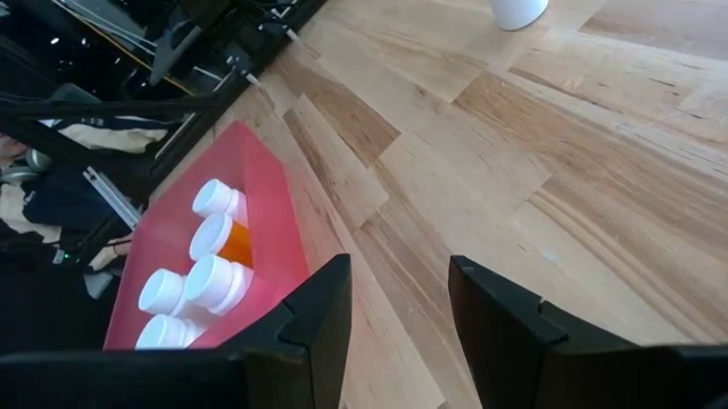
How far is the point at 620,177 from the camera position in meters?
0.19

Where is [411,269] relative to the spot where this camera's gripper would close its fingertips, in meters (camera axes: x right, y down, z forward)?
(0.017, 0.026, 0.138)

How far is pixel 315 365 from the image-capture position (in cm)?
6.4

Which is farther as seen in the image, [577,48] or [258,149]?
[258,149]

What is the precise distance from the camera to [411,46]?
0.40m

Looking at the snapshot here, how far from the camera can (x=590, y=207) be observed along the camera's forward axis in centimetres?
19.5

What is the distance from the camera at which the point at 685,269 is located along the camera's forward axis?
15.7cm

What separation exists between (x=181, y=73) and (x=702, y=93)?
126.1 centimetres

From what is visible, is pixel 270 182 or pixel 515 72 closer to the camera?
pixel 515 72

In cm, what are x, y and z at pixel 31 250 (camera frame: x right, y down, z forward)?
(-66.6, 9.2, 71.3)

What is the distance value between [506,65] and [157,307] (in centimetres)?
33.9

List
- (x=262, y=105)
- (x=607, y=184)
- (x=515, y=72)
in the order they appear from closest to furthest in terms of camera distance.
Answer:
(x=607, y=184), (x=515, y=72), (x=262, y=105)

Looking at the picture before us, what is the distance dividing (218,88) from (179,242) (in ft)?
1.27

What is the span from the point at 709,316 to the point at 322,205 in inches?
10.82

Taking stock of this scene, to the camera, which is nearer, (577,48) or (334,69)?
(577,48)

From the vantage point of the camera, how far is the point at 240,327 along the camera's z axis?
236 millimetres

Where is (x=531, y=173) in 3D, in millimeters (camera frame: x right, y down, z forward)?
(101, -19, 227)

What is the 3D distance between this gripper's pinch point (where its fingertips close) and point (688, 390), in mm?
77

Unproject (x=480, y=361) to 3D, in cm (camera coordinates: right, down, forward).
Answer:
(2.5, 3.5, 8.2)

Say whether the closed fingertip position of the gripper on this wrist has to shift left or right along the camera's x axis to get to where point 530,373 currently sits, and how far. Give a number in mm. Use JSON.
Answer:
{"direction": "right", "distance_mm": 16}

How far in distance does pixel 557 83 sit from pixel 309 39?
18.50 inches

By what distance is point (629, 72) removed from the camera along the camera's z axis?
220 mm

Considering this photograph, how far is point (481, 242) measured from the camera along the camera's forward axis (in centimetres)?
22.5

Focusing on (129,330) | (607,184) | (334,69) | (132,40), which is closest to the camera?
(607,184)

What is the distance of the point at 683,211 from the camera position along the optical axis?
16.8 centimetres

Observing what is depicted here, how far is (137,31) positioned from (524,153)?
362.8 centimetres

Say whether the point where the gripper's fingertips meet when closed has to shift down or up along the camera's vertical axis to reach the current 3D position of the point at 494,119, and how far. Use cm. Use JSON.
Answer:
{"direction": "up", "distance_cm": 8.0}
